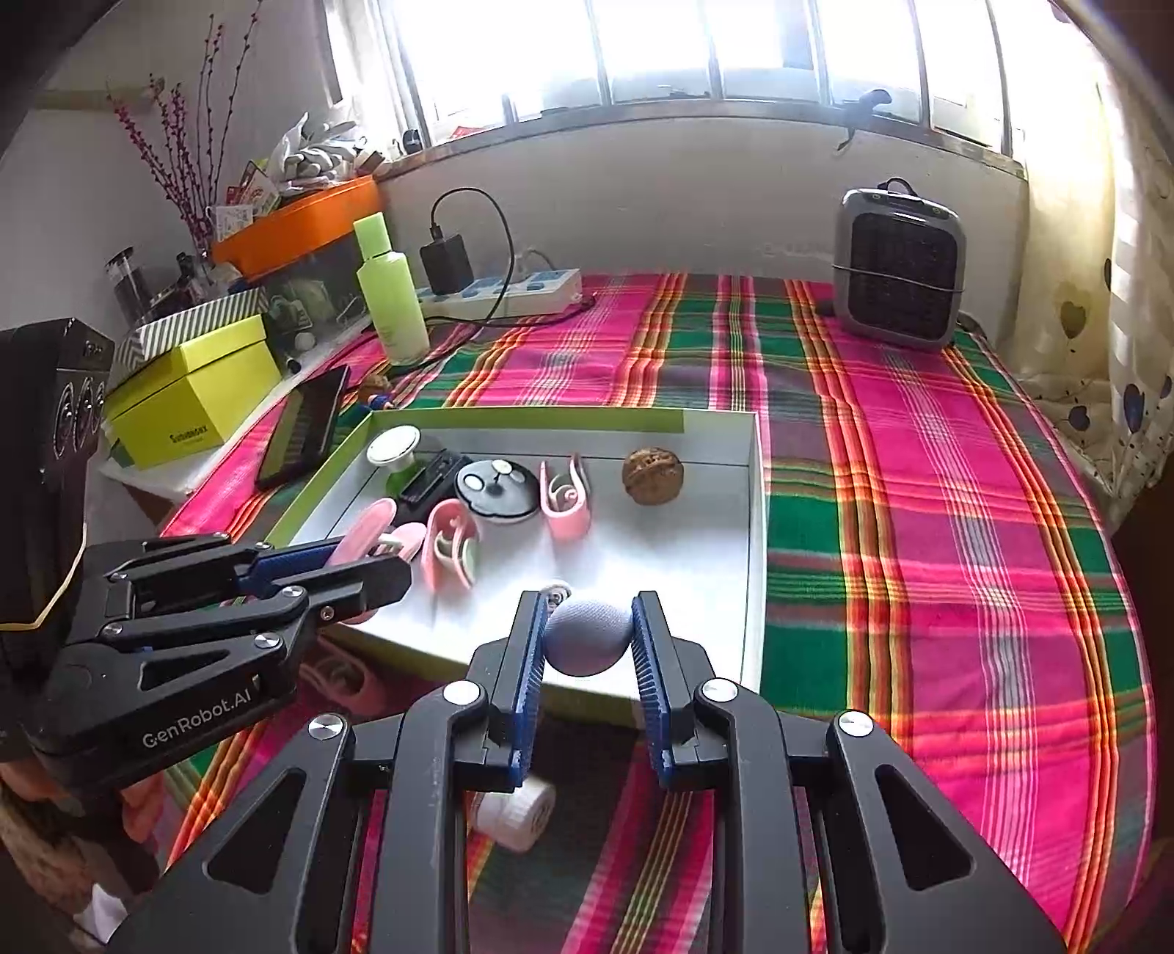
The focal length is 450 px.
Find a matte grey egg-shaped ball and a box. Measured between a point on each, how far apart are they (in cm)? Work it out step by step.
Matte grey egg-shaped ball: at (588, 634), depth: about 10.7 cm
Box: at (698, 548), depth: about 19.9 cm
Difference across the image: about 5.2 cm
Depth difference = 19.9 - 10.7 = 9.2 cm
Straight-line distance = sqrt(difference across the image^2 + depth difference^2) = sqrt(5.2^2 + 9.2^2) = 10.6 cm
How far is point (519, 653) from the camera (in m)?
0.09
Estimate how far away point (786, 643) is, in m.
0.16
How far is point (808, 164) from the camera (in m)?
0.39
